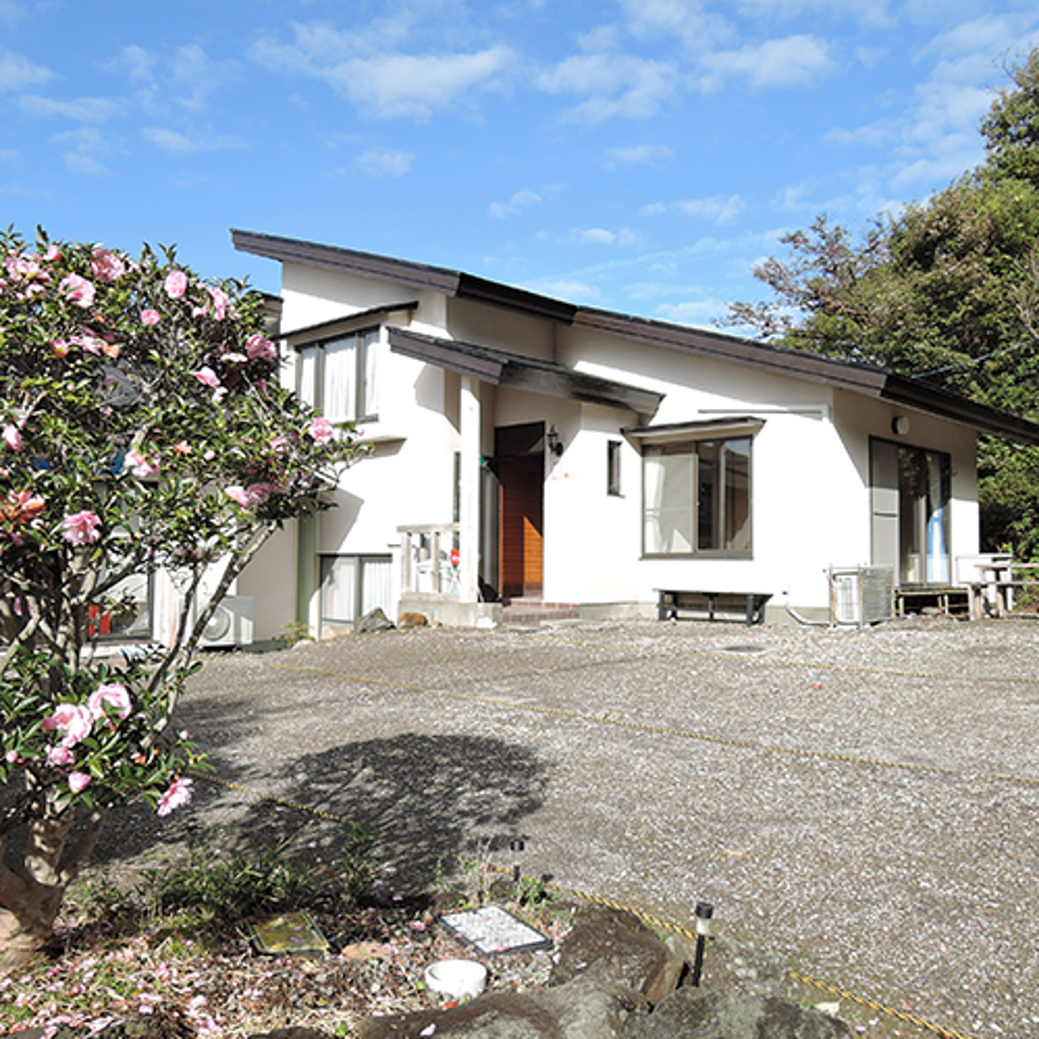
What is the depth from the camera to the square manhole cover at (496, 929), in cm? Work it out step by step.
Opposite edges: (442, 918), (550, 944)
True size across the line of sight ≈ 33.4 cm
Apparent size = √((550 − 442)² + (944 − 918)²) = 111 px
Focal length ≈ 870 px
Distance = focal length × true size / apparent size = 870 × 33.4 / 111 = 261.8 cm
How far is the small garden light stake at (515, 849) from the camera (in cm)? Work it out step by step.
Opposite edges: (520, 836), (517, 883)
True size across the line of sight ≈ 17.5 cm
Apparent size = √((520 − 517)² + (883 − 836)²) = 47 px
Distance = focal length × true size / apparent size = 870 × 17.5 / 47 = 323.9 cm
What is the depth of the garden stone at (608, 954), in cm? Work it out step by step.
Opposite edges: (561, 945), (683, 968)
True size across the line of sight ≈ 33.6 cm
Apparent size = √((683 − 561)² + (968 − 945)²) = 124 px
Distance = focal length × true size / apparent size = 870 × 33.6 / 124 = 235.7 cm
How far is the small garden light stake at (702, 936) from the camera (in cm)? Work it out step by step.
Opposite edges: (704, 901), (696, 986)
True size across the line of sight ≈ 23.1 cm
Apparent size = √((704 − 696)² + (986 − 901)²) = 85 px
Distance = focal length × true size / apparent size = 870 × 23.1 / 85 = 236.4 cm
